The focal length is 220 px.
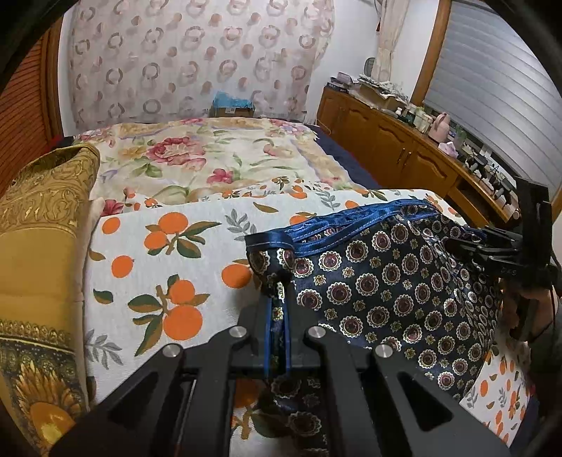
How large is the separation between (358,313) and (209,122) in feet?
3.828

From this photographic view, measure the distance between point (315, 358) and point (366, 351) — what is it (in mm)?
20

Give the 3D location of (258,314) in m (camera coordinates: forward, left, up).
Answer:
(0.092, 0.009, -0.036)

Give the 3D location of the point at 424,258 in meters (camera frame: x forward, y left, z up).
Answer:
(0.166, -0.135, -0.023)

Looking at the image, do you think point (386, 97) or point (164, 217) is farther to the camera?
point (386, 97)

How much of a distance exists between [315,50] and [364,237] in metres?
2.039

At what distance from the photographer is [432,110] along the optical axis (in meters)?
1.220

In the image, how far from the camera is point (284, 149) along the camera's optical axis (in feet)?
3.090

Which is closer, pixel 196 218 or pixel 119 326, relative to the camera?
pixel 119 326

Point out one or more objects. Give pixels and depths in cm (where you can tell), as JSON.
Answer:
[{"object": "floral blanket", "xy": [211, 158], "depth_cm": 77.2}, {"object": "gold patterned pillow", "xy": [42, 246]}, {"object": "wooden cabinet", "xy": [404, 147], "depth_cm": 116.9}, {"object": "orange-print cloth", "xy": [169, 267], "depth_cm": 14.5}]

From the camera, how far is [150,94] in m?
1.216

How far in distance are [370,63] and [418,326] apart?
2319 mm

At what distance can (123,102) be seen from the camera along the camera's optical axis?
113.5cm

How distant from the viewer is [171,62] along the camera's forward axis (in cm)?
110.3

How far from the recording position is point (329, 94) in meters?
1.714

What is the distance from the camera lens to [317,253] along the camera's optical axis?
15.6 centimetres

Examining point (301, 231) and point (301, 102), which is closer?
point (301, 231)

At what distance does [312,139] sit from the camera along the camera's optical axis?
1103 mm
